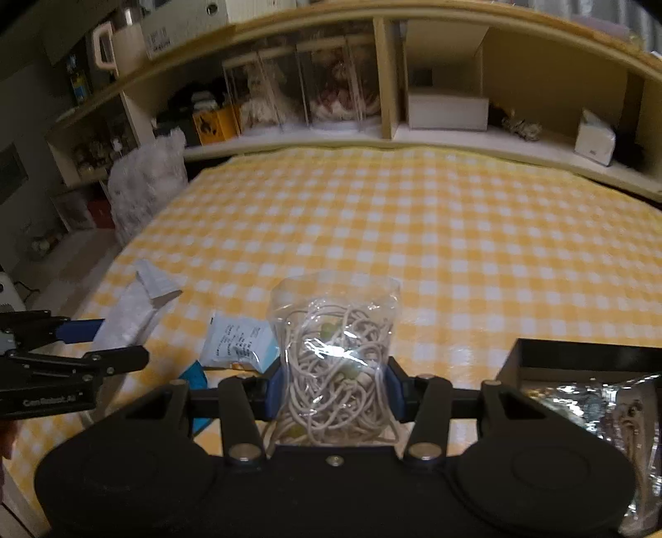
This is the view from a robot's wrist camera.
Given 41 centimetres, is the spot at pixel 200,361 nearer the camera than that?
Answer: yes
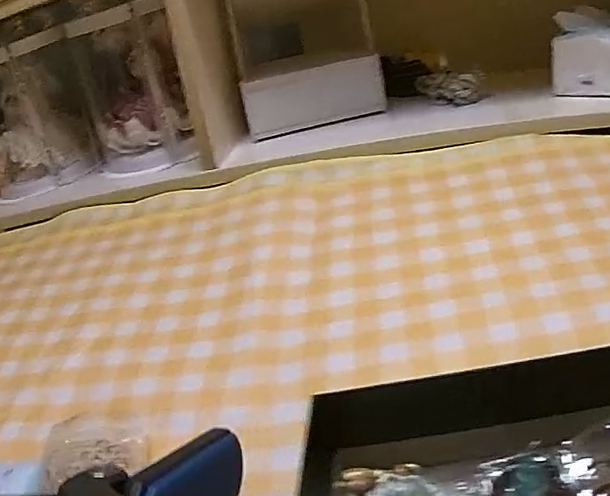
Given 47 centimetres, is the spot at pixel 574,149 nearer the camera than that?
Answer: no
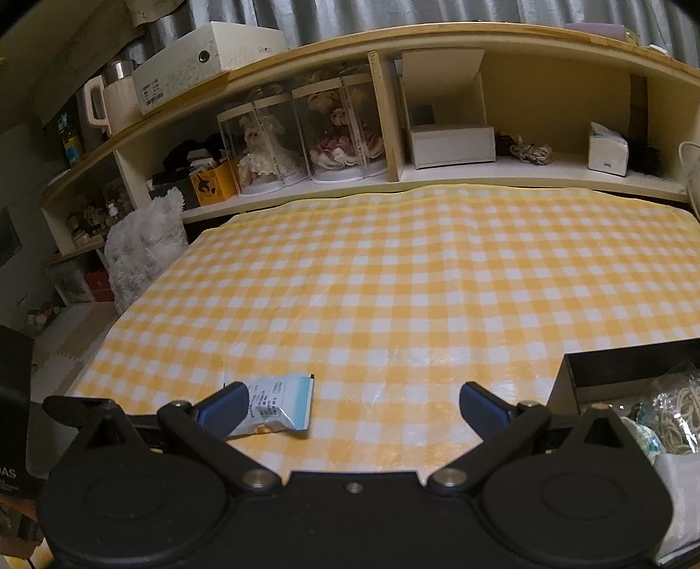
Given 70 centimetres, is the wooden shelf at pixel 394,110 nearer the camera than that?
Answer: yes
